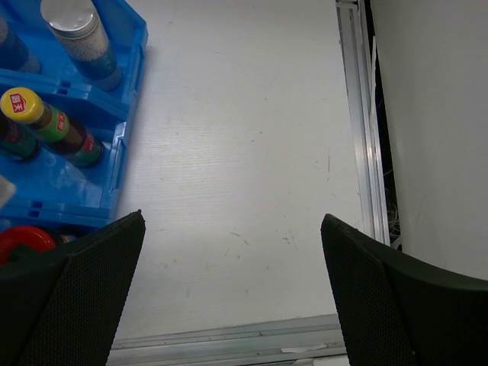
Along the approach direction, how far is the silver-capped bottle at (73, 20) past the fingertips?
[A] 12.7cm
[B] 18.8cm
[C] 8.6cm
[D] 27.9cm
[D] 27.9cm
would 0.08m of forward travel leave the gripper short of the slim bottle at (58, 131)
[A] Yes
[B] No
[A] Yes
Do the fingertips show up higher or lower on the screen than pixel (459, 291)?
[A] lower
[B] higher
[B] higher
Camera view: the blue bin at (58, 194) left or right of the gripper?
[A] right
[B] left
[B] left
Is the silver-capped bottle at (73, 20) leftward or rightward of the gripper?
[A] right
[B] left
[B] left
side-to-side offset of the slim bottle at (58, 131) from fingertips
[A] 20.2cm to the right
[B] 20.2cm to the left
[B] 20.2cm to the left
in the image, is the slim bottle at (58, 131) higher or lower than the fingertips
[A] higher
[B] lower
[A] higher
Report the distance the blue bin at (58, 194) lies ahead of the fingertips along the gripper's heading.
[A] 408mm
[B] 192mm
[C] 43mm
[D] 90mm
[B] 192mm
